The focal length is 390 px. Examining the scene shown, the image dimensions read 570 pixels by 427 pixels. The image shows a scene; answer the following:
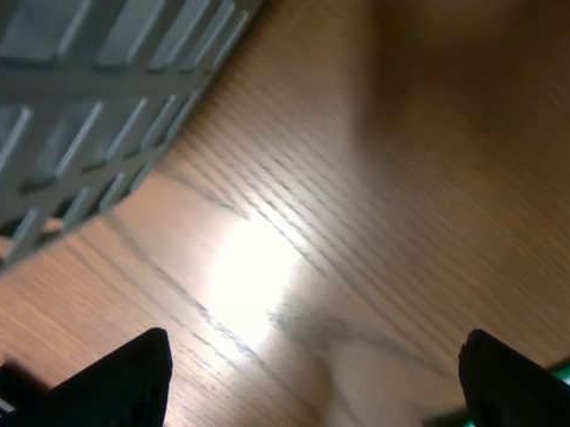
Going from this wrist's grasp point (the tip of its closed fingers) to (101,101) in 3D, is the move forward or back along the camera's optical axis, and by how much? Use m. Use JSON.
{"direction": "forward", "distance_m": 0.021}

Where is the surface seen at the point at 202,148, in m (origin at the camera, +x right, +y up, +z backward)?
(-0.045, 0.036, -0.218)

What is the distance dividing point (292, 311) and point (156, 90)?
0.479ft

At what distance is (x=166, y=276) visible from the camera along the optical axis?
244mm

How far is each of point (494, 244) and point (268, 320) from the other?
0.447 ft

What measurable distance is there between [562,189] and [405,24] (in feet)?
0.37

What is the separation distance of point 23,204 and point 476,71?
0.625ft

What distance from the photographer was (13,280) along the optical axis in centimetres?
27.1

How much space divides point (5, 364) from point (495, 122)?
36.2 cm

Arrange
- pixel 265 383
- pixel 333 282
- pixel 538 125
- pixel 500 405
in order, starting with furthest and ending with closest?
pixel 265 383
pixel 333 282
pixel 538 125
pixel 500 405

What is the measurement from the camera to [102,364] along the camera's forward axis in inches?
2.93

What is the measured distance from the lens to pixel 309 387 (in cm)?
24.3

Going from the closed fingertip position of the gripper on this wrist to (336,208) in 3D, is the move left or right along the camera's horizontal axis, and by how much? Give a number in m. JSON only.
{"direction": "right", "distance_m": 0.022}

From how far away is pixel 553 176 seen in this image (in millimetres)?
181

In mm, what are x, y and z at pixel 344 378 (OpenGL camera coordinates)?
(37, -103, -236)

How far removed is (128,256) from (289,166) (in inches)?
4.64

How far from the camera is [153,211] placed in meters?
0.23

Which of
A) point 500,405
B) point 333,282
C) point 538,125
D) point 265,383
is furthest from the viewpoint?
point 265,383

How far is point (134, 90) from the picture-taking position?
127mm

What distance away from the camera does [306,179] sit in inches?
8.24

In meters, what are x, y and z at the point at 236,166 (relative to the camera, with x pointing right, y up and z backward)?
(-0.026, 0.026, -0.216)

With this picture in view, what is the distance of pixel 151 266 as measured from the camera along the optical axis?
0.802ft

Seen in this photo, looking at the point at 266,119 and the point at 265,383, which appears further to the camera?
the point at 265,383

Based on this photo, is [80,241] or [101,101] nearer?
[101,101]

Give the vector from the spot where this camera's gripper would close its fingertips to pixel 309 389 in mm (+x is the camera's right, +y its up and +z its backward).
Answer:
(10, -78, -149)

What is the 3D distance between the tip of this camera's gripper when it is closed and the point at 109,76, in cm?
9.2

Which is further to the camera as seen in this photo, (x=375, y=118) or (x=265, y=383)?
(x=265, y=383)
